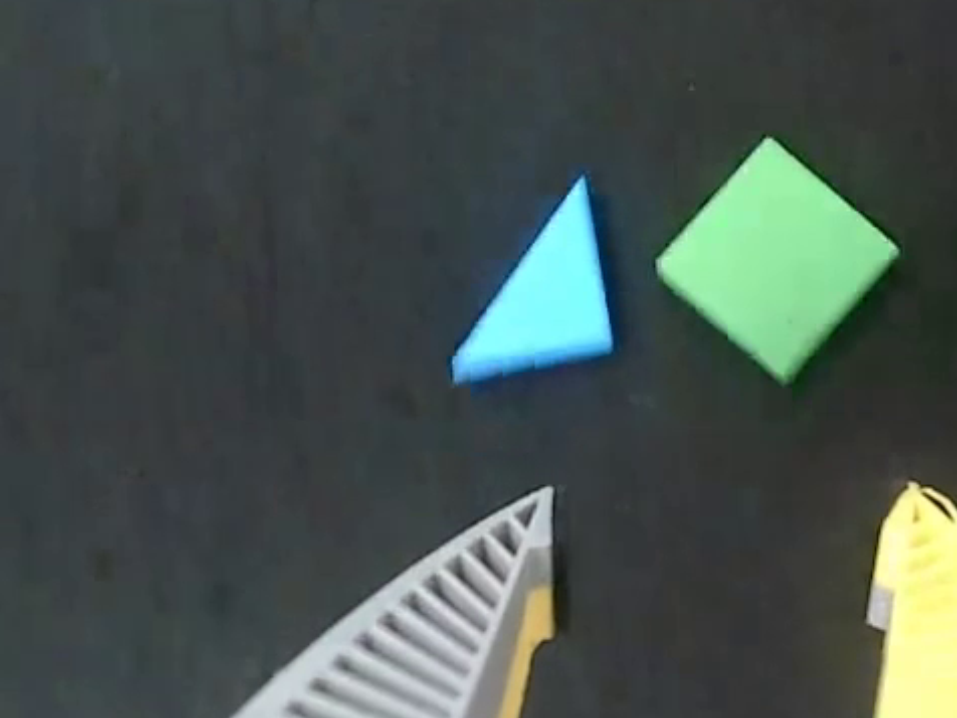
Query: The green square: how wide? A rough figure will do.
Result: It's about 3 centimeters across.
